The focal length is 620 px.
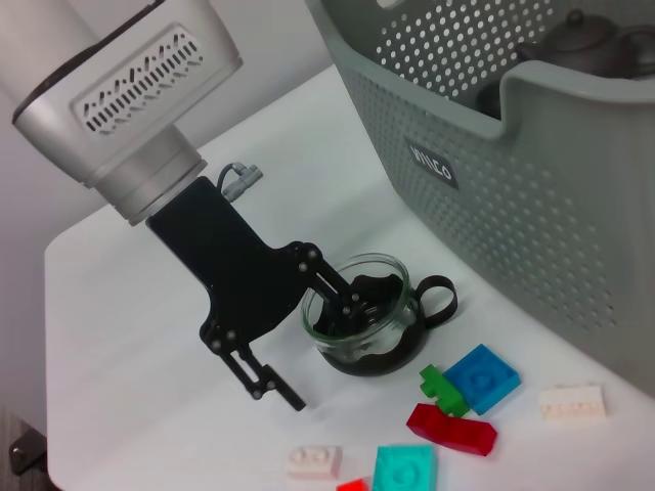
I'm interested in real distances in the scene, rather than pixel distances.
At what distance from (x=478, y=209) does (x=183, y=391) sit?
0.859 ft

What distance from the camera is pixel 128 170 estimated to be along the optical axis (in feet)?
1.000

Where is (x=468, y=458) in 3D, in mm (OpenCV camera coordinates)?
(71, 111, 332)

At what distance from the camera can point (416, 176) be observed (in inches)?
16.08

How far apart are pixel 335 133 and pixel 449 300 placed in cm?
28.9

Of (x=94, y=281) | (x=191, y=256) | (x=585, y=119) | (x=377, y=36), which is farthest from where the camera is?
(x=94, y=281)

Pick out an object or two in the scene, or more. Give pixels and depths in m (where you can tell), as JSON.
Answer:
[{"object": "storage bin", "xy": [532, 174], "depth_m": 0.261}, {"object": "glass teacup", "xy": [381, 329]}]

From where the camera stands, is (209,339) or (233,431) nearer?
(209,339)

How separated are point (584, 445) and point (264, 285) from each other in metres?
0.185

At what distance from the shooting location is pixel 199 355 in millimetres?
485

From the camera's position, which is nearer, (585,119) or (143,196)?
(585,119)

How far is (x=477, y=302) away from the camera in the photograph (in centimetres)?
40.5

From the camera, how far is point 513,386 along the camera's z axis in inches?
13.62

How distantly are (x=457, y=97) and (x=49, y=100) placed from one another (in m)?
0.358

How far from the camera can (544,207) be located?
0.271 m

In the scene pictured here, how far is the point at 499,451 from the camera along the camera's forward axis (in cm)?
32.7

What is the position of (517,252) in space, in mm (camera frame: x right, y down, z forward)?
(97, 1, 329)

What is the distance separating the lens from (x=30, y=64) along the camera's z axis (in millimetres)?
275
